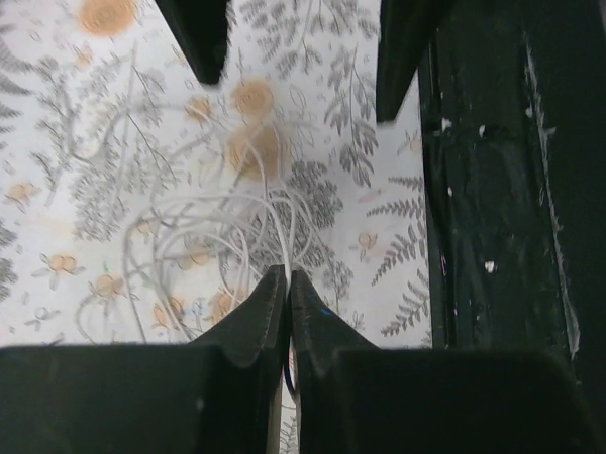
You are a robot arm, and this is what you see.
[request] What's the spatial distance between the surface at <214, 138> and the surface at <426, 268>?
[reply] about 16.1 centimetres
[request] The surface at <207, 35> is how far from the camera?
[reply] about 14.7 centimetres
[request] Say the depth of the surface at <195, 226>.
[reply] about 24.9 centimetres
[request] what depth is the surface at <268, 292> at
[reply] about 11.4 centimetres
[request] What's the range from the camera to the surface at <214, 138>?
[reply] about 26.7 centimetres
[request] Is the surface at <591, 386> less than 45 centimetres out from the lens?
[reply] yes
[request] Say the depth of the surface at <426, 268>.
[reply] about 23.9 centimetres
